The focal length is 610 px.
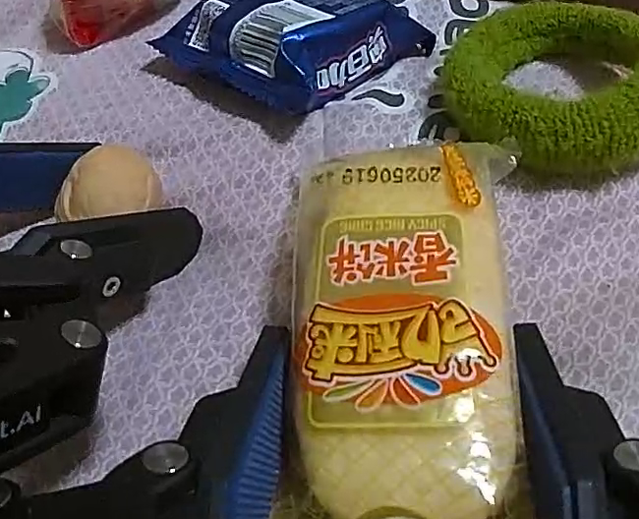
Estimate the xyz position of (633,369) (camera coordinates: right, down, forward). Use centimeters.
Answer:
(6.7, 2.6, 11.8)

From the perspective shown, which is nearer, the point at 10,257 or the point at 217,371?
the point at 10,257

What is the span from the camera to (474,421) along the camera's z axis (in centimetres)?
9.1

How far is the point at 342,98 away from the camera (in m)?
0.183

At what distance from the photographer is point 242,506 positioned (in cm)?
7.7

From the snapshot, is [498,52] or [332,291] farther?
[498,52]

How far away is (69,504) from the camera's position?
75mm

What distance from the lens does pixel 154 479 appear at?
0.252ft

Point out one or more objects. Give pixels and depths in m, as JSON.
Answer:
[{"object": "yellow rice cracker pack", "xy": [403, 343], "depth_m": 0.098}, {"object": "walnut", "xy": [110, 181], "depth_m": 0.134}]

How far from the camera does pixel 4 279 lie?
0.320 feet

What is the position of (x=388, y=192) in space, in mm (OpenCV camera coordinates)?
(14, -13, 118)

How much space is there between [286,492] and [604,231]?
99mm

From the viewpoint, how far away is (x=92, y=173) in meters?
0.134

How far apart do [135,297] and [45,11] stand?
0.156 meters

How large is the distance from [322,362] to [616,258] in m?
0.081

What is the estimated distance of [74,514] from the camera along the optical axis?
74 mm

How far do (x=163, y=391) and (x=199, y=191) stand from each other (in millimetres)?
59

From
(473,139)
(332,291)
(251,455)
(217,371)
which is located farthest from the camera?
(473,139)
